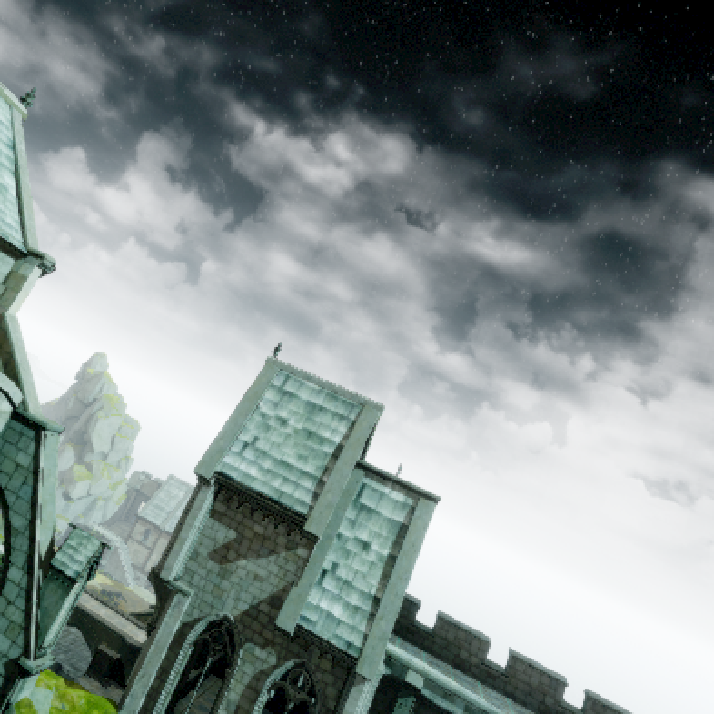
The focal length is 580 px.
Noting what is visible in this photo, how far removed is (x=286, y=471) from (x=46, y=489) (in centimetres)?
878

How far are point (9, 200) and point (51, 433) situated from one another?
919cm

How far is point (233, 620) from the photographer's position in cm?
2216

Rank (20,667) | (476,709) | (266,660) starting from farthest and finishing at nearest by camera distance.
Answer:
(476,709)
(266,660)
(20,667)

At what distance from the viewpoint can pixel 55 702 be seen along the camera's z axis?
19943 millimetres

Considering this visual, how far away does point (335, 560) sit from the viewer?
76.1 ft

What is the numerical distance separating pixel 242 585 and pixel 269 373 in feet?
27.9

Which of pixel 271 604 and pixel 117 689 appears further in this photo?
pixel 117 689

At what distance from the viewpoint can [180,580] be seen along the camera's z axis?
2270cm

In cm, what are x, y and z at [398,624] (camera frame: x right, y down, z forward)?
(161, 1177, 2822)

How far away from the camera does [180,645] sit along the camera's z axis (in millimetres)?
22184

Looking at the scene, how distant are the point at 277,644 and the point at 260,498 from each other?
4.92 m

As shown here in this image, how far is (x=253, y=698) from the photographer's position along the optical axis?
21.7 m

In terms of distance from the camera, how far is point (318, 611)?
22.0 meters

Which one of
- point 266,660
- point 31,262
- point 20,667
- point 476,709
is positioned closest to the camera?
point 20,667

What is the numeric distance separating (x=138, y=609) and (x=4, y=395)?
201 ft

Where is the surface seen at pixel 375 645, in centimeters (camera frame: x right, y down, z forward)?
(42, 974, 2157)

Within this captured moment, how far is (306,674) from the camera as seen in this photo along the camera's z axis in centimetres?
2179

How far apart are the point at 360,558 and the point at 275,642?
4207 millimetres

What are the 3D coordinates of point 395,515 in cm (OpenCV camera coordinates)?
(132, 612, 2448)

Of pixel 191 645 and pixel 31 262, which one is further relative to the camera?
pixel 191 645

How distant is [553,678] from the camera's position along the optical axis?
89.9 ft
